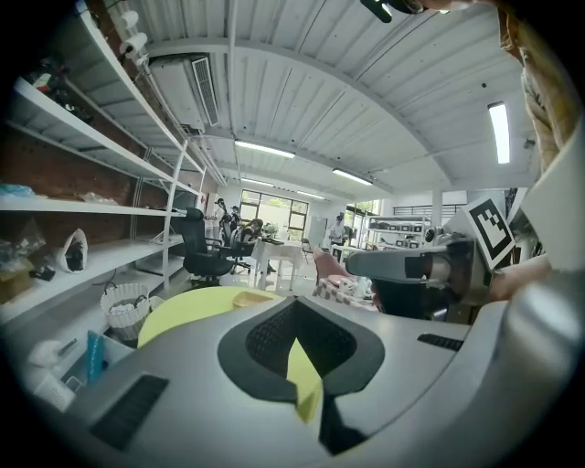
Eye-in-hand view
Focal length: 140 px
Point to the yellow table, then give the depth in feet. column 174, row 312, 1.2 feet
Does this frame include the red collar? no
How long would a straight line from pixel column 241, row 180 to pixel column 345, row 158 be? Around 12.8 feet.
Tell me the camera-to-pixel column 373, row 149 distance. 7.9 feet from the camera.
